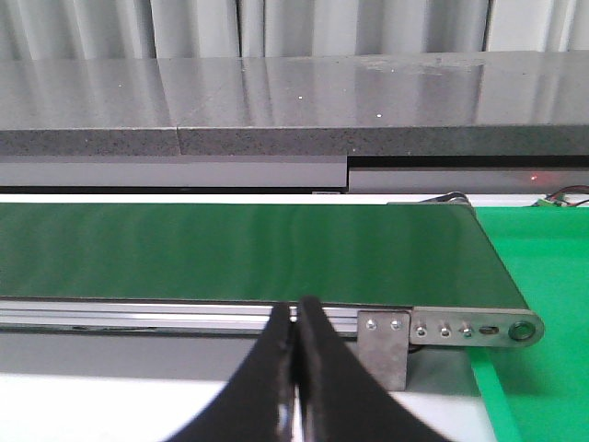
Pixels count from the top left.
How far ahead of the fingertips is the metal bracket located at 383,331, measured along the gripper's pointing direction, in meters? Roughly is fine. 0.15 m
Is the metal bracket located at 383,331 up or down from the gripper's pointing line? down
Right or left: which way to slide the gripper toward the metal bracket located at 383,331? right
